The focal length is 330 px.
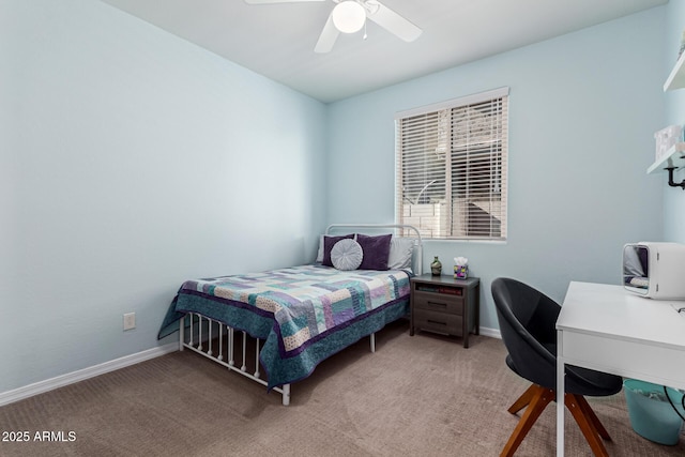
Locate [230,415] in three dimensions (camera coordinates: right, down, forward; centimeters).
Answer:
(-63, 105, 182)

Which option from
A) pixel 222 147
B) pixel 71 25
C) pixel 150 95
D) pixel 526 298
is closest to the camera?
pixel 526 298

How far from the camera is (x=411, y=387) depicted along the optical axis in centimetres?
212

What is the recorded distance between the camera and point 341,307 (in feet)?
7.60

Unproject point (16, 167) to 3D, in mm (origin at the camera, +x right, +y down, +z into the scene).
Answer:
(-1968, -368, 1965)

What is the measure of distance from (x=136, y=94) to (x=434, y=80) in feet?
9.03

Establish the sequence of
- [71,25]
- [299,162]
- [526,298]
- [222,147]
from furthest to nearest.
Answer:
[299,162] → [222,147] → [71,25] → [526,298]

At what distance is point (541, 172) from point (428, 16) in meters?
1.60

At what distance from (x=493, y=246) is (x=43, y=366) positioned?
3551 mm

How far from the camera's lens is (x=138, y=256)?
2.51 m

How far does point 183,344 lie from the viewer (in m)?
2.76

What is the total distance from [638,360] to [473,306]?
2100mm

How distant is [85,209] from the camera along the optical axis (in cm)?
223

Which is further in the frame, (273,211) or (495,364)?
(273,211)

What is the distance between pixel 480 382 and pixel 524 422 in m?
0.77

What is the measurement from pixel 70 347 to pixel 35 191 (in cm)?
104

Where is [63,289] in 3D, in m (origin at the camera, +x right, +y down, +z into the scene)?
(-1.84, 0.40, 2.15)

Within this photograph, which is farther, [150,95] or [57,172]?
[150,95]

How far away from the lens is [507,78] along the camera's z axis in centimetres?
299

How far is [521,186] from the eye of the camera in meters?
2.93

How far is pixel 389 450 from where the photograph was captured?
1538 mm

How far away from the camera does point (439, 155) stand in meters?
3.49

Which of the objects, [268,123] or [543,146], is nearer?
[543,146]
